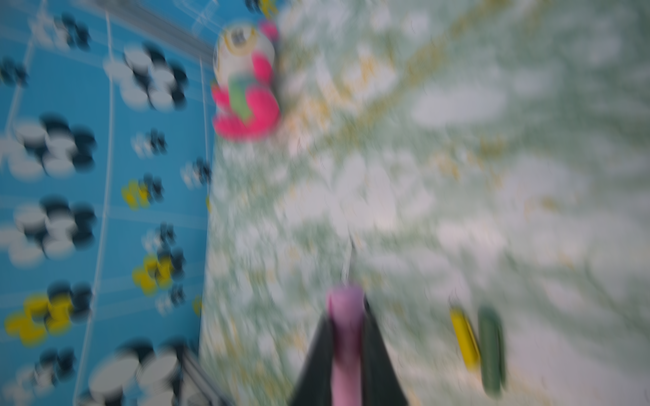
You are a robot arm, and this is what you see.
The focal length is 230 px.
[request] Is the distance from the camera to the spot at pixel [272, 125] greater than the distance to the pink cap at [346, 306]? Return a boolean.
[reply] True
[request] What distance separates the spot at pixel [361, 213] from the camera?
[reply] 28.5 centimeters.
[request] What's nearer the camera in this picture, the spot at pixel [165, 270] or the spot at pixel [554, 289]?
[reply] The spot at pixel [554, 289].
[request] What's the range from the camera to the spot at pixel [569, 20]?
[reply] 17.9 centimeters.
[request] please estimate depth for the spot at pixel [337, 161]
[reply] 31.5 centimeters.
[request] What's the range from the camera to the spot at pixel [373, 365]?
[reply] 6.5 centimeters.
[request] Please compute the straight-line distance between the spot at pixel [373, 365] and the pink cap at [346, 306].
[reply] 2.4 centimeters.
